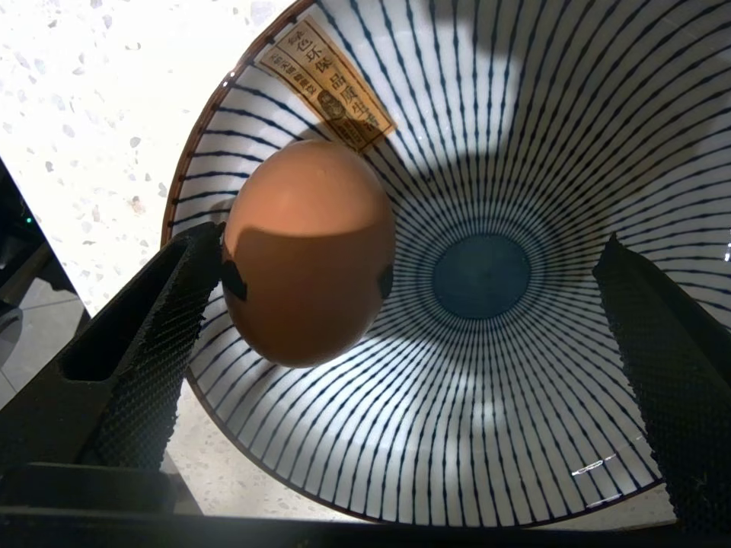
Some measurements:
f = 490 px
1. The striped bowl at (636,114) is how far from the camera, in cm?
The photo places the striped bowl at (636,114) at a depth of 13.0 centimetres.
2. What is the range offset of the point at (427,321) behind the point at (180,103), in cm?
From the viewpoint, the point at (427,321) is farther than the point at (180,103) by approximately 2.7 centimetres.
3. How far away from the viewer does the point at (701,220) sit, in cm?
The estimated depth of the point at (701,220) from the camera is 14.1 centimetres.
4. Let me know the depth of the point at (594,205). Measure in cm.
The point at (594,205) is at a depth of 14.4 centimetres.
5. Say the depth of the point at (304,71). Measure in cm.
The depth at the point at (304,71) is 12.2 centimetres.
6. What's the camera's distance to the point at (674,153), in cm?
The z-distance from the camera to the point at (674,153) is 13.4 centimetres.
